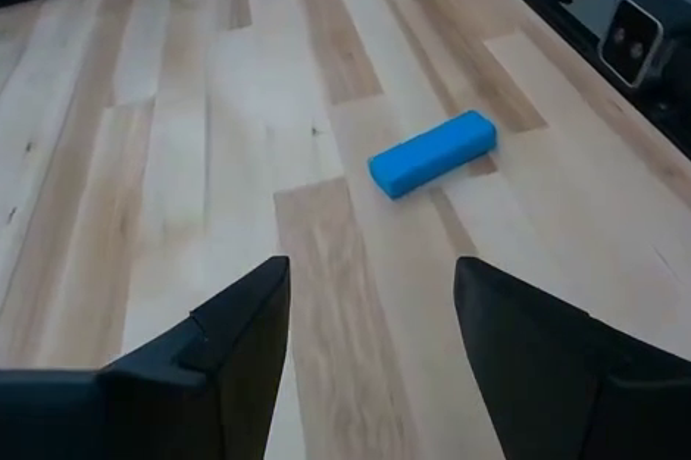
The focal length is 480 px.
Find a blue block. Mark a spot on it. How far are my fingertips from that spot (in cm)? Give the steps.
Where the fingertips would meet: pixel (374, 283), depth ≈ 11.0 cm
Blue block: pixel (459, 141), depth ≈ 27.4 cm
Forward = object depth - fingertip depth = 27.4 - 11.0 = 16.4 cm
Right of the fingertips ≈ 6.4 cm
Down from the fingertips ≈ -5.2 cm
Straight-line distance = sqrt(forward^2 + right^2 + down^2) = sqrt(16.4^2 + 6.4^2 + (-5.2)^2) = 18.4 cm
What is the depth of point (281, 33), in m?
0.429
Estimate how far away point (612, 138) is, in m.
0.278
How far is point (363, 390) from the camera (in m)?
0.206
